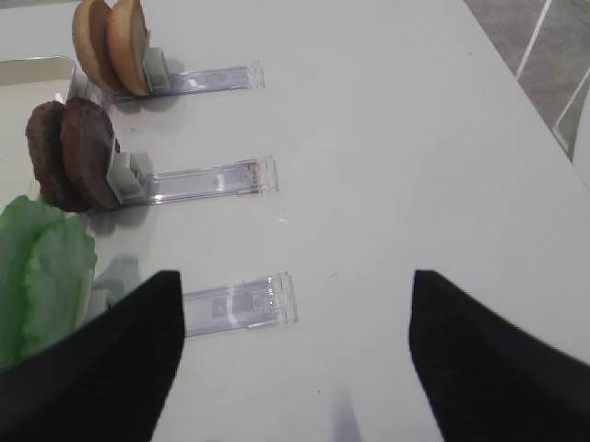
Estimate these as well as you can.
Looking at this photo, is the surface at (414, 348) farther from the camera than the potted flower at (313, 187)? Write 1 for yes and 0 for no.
not found
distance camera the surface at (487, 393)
0.080 meters
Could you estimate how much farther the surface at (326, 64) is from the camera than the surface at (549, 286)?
0.161 meters
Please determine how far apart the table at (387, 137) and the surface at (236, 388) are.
0.265 meters
